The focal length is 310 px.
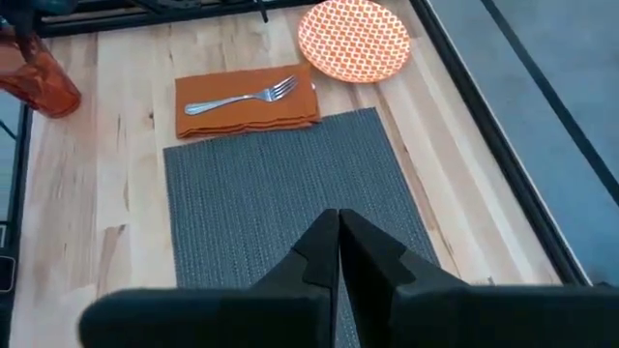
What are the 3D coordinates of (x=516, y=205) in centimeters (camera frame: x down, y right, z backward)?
(4.9, 32.8, -48.9)

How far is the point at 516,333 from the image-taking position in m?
0.04

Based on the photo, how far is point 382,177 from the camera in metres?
0.49

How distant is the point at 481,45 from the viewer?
162.9cm

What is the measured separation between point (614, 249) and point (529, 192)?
115.9 centimetres

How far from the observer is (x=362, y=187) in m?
0.49

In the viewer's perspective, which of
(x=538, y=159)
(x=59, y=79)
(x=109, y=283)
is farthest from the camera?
(x=538, y=159)

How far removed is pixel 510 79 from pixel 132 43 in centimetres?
166.1

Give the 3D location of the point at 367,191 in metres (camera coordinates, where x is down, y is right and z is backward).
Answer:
(0.028, 0.090, -0.483)

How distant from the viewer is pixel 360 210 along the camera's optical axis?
0.47 m

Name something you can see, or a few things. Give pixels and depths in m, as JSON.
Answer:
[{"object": "brown napkin", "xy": [246, 101], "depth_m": 0.525}, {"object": "round orange-patterned plate", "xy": [353, 41], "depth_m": 0.597}]

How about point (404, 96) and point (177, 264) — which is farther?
point (404, 96)

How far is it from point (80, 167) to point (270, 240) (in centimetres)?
30.9

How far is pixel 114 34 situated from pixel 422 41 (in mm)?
590

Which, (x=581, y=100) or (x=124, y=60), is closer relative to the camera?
(x=124, y=60)

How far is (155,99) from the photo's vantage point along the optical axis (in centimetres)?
52.8

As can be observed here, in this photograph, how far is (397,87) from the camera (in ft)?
1.87

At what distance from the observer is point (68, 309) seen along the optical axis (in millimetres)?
393
